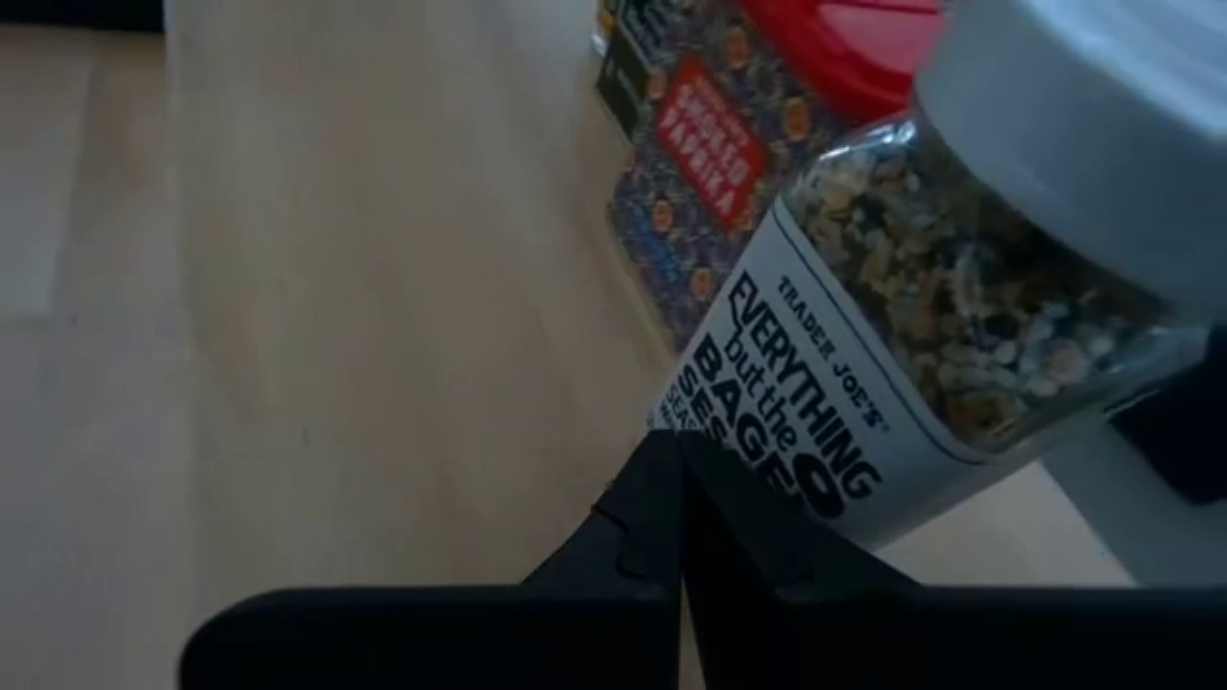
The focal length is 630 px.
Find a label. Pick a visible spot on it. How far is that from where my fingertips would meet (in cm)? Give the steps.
Where the fingertips would meet: at (680, 454), depth ≈ 10.9 cm
Label: at (790, 384), depth ≈ 8.6 cm
Ahead = object depth − fingertip depth = 8.6 − 10.9 = -2.3 cm
Right of the fingertips ≈ 1.3 cm
Down from the fingertips ≈ -1.4 cm
Straight-line distance = √(ahead² + right² + down²) = √((-2.3)² + 1.3² + (-1.4)²) = 3.0 cm
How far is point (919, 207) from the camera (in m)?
0.070
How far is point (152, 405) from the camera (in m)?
0.260
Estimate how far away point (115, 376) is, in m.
0.263
